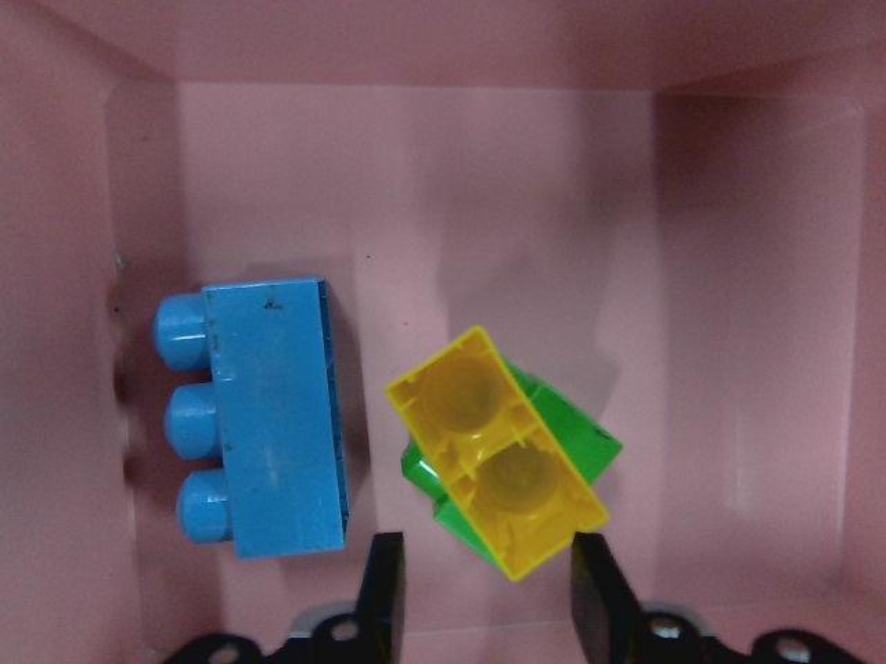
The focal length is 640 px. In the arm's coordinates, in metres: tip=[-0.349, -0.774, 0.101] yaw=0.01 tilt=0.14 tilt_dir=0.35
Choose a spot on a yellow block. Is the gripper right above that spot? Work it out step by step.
Yellow block: pixel (500, 462)
Where the gripper would land: (475, 521)
Error right in the image ≈ 0.010 m
Error up in the image ≈ 0.016 m
Image right, in the arm's axes = (cos(yaw), sin(yaw)) = (cos(0.01), sin(0.01)) = (1.000, 0.010)
Image up, in the arm's axes = (-sin(yaw), cos(yaw)) = (-0.010, 1.000)
Move = error right × image right + error up × image up = 0.010 × (1.000, 0.010) + 0.016 × (-0.010, 1.000) = (0.010, 0.016) m
Goal = tip + move = (-0.349, -0.774) + (0.010, 0.016) = (-0.339, -0.758) m
Length of the move = √(0.010² + 0.016²) = 0.019 m
Lined up (within 0.02 m)? 0.019 < 0.02, so yes
